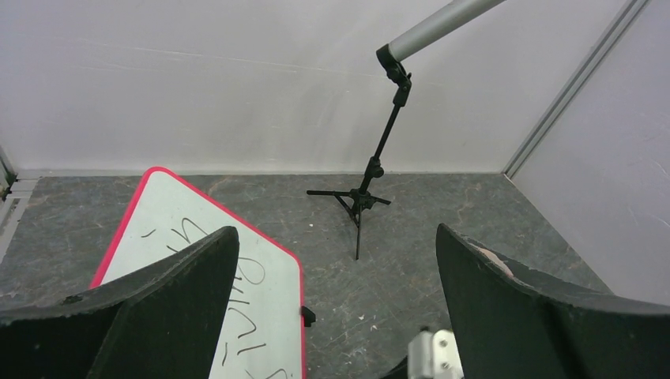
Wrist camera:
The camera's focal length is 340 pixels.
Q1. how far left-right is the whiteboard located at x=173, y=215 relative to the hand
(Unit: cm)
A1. Left: 18.9 centimeters

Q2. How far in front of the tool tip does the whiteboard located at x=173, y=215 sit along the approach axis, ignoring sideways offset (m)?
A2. Roughly 0.148 meters

